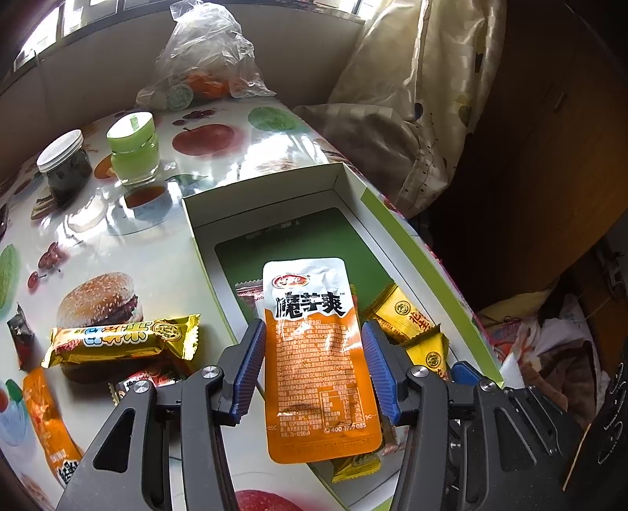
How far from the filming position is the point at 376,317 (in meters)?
0.165

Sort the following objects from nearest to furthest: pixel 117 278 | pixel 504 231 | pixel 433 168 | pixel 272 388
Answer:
1. pixel 272 388
2. pixel 117 278
3. pixel 433 168
4. pixel 504 231

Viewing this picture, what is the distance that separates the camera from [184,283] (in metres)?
0.158

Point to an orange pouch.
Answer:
(51, 425)

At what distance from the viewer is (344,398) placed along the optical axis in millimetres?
105

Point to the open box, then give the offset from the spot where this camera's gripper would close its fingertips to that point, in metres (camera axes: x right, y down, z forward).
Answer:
(397, 220), offset (0.069, -0.070, 0.055)

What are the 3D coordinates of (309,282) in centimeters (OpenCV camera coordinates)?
(-0.2, 1.0, 14.0)

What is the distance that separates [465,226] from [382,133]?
0.514 meters

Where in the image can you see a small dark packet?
(20, 334)

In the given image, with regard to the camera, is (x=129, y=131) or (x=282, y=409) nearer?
(x=282, y=409)

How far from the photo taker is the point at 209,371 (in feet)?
0.255

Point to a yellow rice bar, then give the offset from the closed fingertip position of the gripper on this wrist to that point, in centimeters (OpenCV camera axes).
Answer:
[122,338], offset (-11.2, 0.9, -2.6)

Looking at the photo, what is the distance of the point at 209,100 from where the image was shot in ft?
1.032

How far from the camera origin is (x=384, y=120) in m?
0.459

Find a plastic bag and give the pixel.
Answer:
(204, 59)

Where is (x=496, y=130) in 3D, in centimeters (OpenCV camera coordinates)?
(56.6, -40.9, 49.3)

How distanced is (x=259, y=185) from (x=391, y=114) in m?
0.455

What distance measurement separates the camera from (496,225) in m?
0.643

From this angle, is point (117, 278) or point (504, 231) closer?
point (117, 278)

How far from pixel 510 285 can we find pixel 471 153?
47.9 centimetres

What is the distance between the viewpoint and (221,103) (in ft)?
1.043

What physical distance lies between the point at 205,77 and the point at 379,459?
0.495 meters
